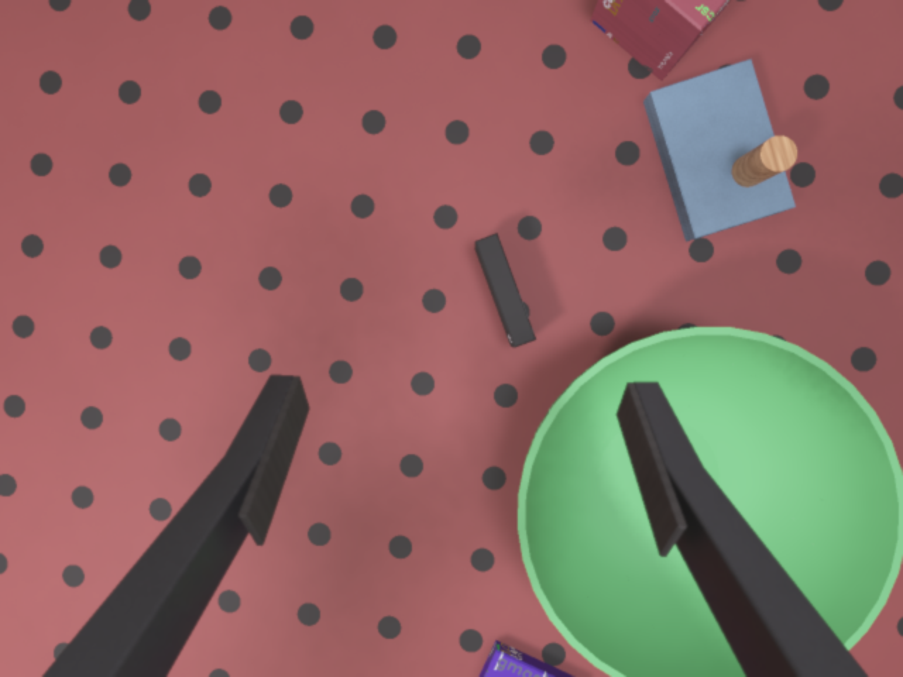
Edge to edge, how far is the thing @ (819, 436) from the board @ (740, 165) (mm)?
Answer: 53
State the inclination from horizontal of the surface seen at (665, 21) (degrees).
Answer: 90
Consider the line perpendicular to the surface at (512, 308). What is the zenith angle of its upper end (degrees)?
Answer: 0
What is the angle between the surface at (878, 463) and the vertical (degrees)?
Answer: 10
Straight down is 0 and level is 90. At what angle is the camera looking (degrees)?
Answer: 3
